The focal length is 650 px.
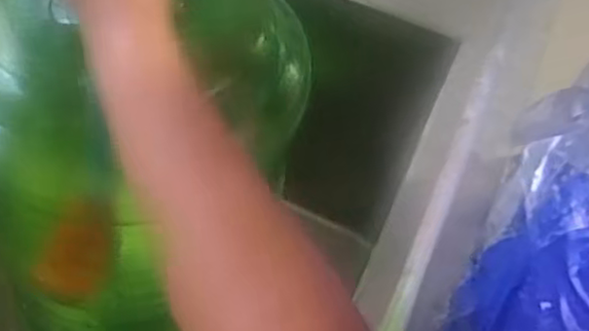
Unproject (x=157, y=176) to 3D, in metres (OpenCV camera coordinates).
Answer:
(-0.065, 0.005, 0.295)

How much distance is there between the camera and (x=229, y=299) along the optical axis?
0.893 ft

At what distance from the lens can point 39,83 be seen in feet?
1.22

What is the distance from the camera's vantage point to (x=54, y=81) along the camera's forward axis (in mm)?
376

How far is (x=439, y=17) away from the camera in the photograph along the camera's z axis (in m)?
0.63

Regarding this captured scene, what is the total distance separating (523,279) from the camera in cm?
28.7

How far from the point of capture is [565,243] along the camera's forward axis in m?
0.26

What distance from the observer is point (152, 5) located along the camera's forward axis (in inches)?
12.83

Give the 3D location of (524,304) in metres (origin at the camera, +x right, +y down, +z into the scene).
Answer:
(0.088, 0.057, 0.287)

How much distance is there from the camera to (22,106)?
373 millimetres

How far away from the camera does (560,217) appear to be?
0.27 meters
